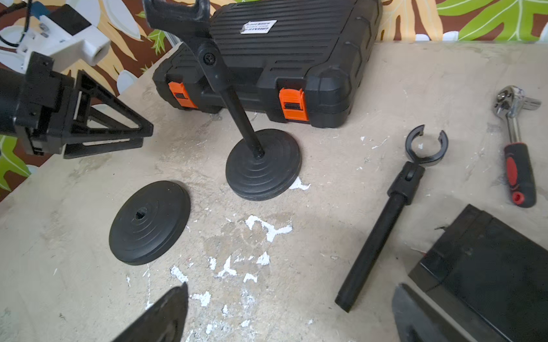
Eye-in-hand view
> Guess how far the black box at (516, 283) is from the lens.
The black box at (516, 283) lies at roughly 13.7 cm from the camera.
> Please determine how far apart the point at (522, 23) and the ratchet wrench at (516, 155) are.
Taking depth into account, the point at (522, 23) and the ratchet wrench at (516, 155) are 27.9 cm apart.
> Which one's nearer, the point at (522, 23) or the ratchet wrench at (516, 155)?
In this photo, of the point at (522, 23) and the ratchet wrench at (516, 155), the one closer to the camera is the ratchet wrench at (516, 155).
